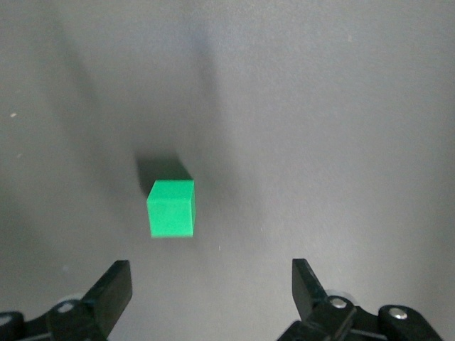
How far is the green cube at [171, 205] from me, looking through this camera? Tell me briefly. 22.0 centimetres.
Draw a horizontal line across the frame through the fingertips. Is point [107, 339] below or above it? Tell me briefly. Point [107, 339] appears below the fingertips in the frame.
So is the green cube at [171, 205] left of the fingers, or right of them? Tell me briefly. Should be left.
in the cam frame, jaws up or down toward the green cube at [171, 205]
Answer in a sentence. I'd say up.
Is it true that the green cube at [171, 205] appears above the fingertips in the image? Yes.
